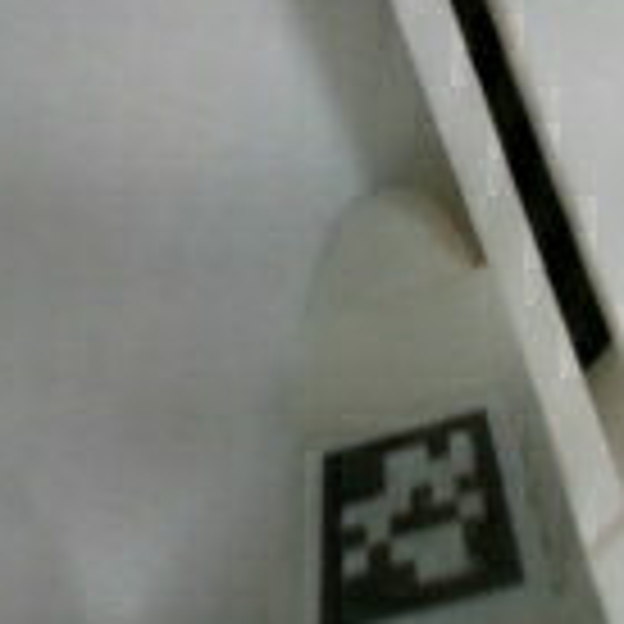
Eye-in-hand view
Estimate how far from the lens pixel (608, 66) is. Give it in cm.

Maybe 9.7cm.

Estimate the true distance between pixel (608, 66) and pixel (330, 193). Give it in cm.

They're about 4.9cm apart.

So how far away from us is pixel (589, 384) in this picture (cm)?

About 11.8cm.

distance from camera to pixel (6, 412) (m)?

Looks like 0.139m.

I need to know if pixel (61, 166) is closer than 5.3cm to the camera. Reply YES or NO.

NO

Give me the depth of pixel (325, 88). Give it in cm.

It's 12.4cm away.

